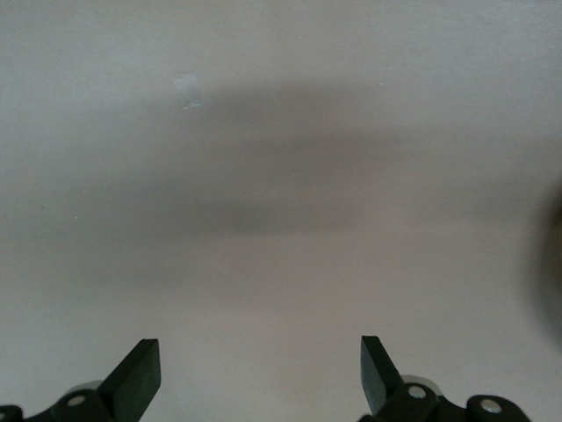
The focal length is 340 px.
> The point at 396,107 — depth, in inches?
11.3 in.
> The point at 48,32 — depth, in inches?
12.6 in.
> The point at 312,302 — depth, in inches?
15.1 in.
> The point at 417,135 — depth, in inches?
11.5 in.
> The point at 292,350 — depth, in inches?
16.5 in.
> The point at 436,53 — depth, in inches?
10.4 in.
